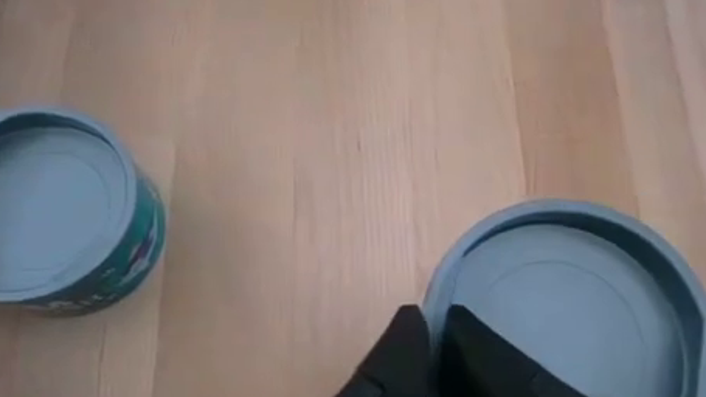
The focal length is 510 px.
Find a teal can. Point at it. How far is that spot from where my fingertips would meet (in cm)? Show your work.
Where the fingertips would meet: pixel (437, 337), depth ≈ 10.9 cm
Teal can: pixel (33, 205), depth ≈ 15.9 cm
Forward = object depth - fingertip depth = 15.9 - 10.9 = 5.0 cm
Right of the fingertips ≈ -12.4 cm
Down from the fingertips ≈ -3.3 cm
Straight-line distance = √(forward² + right² + down²) = √(5.0² + (-12.4)² + (-3.3)²) = 13.8 cm
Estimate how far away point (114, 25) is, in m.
0.21
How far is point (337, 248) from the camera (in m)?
0.19
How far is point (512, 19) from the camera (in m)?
0.23
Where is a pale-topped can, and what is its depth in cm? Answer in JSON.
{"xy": [574, 307], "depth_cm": 11.5}
